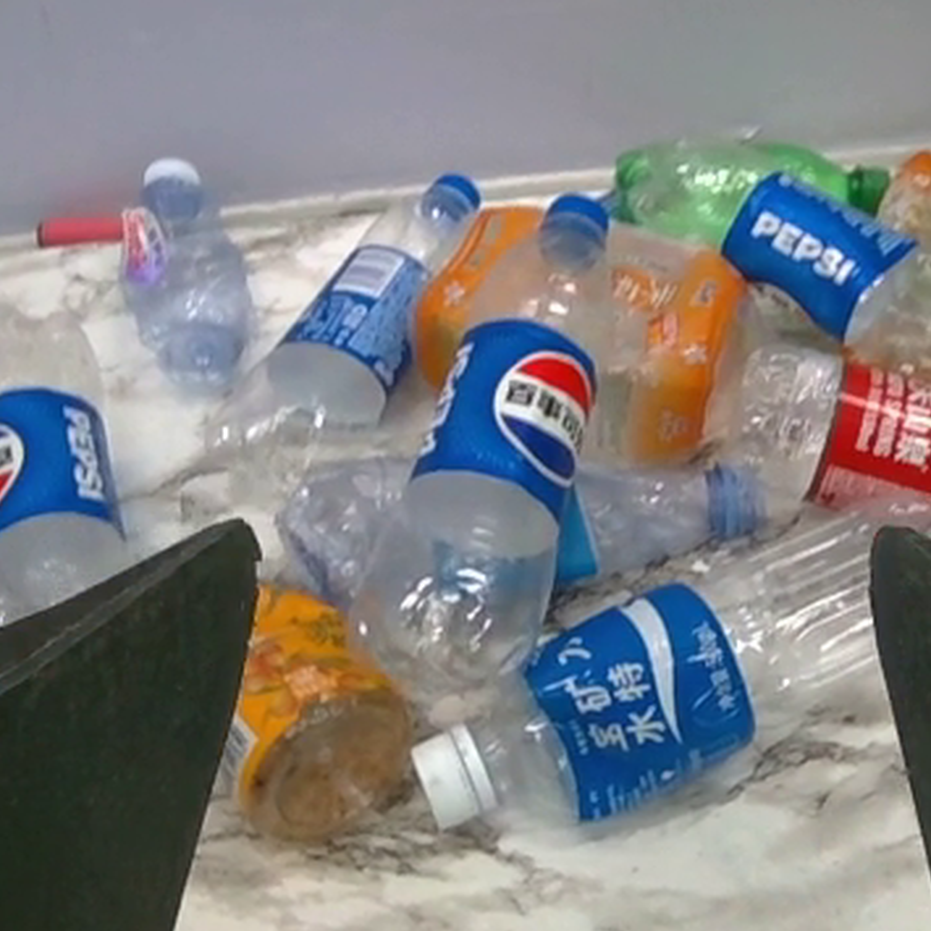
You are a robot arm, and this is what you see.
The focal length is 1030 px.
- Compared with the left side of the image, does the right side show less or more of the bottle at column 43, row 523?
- less
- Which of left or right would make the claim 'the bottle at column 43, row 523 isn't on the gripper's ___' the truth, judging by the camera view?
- right
